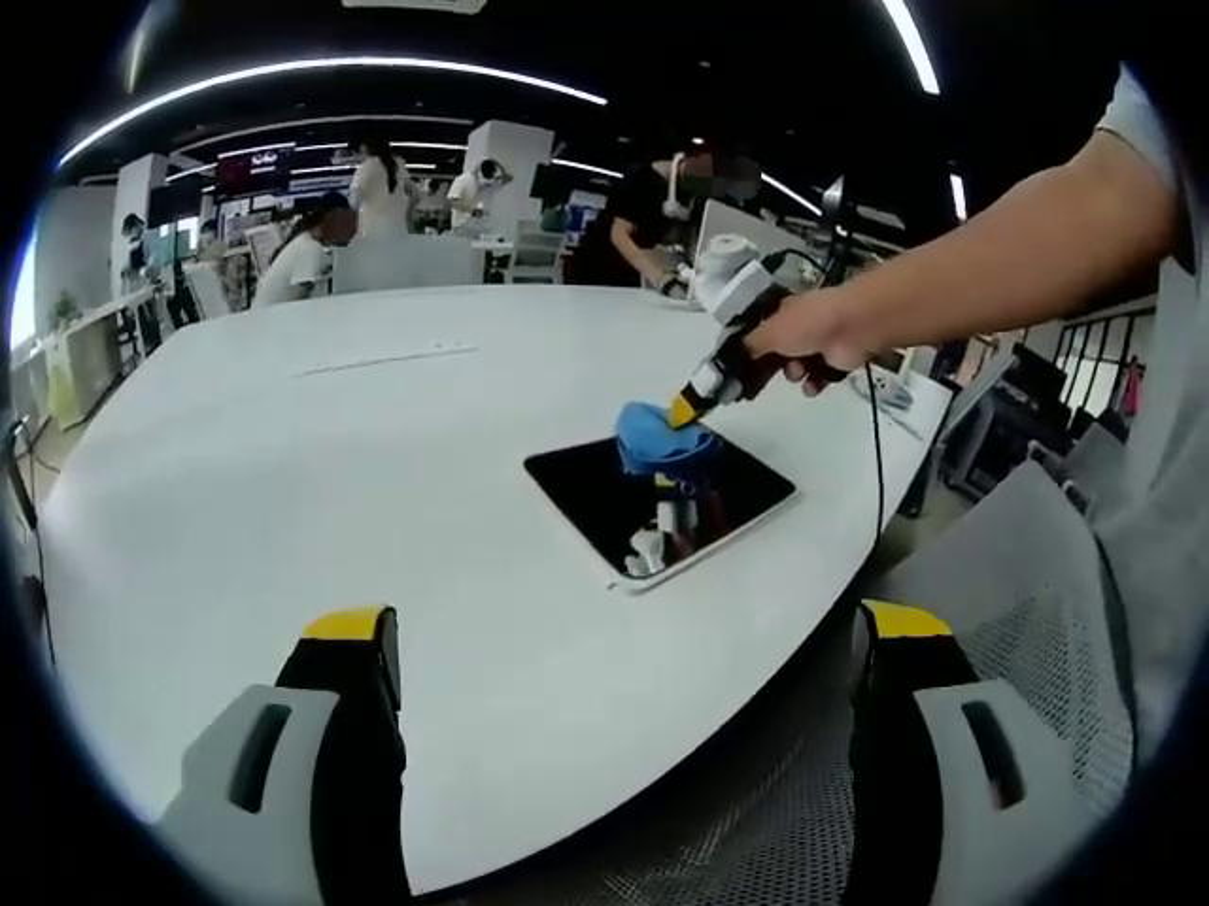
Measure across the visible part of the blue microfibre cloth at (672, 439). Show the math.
Real size ~ 10.3 cm
Edges: (616, 437), (717, 442)
Apparent size = sqrt((717 - 616)**2 + (442 - 437)**2) = 101 px
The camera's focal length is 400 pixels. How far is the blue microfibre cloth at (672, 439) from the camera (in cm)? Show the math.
Distance = focal length * real size / apparent size = 400 * 10.3 / 101 = 40.8 cm
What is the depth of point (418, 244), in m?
0.981
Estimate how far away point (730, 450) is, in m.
0.440
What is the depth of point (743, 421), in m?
0.535
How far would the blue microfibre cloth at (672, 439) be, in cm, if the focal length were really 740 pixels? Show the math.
Distance = focal length * real size / apparent size = 740 * 10.3 / 101 = 75.5 cm
